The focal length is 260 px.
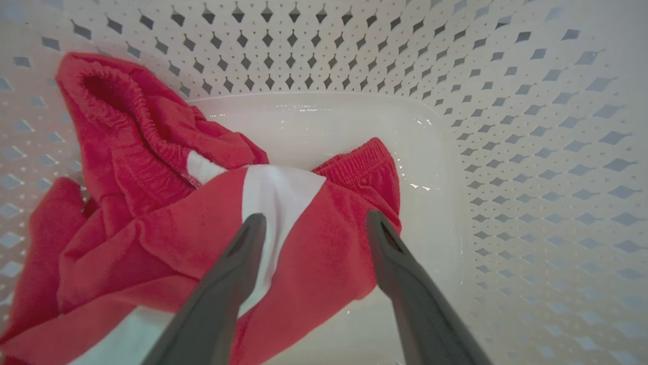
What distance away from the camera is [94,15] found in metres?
0.09

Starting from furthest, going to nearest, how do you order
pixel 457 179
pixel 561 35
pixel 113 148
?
pixel 457 179 → pixel 113 148 → pixel 561 35

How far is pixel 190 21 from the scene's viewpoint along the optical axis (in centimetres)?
10.7

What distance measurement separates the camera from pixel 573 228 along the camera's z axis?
0.384 feet

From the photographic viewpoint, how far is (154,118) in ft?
0.44

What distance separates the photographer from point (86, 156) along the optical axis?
0.430 ft

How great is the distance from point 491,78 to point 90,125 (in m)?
0.21

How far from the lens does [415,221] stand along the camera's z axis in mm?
183

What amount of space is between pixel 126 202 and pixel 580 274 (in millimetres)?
226

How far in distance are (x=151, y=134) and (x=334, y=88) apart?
11.0 cm

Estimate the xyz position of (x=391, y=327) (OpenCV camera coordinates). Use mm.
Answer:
(43, 93, 171)

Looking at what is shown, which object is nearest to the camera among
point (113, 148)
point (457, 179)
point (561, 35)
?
point (561, 35)

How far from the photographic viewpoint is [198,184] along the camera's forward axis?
13.8 cm

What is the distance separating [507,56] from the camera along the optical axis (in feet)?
0.39

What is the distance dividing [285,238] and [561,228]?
0.13m

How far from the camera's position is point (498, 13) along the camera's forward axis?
0.355 ft

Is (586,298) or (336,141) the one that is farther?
(336,141)

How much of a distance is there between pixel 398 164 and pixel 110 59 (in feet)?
0.57

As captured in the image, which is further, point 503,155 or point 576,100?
point 503,155

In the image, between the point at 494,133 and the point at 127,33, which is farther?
the point at 494,133

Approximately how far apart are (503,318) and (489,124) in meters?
0.11

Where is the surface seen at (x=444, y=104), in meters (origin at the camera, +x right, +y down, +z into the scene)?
(0.073, -0.048, 0.158)

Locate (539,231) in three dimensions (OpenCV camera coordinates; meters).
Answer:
(0.110, 0.025, 0.132)
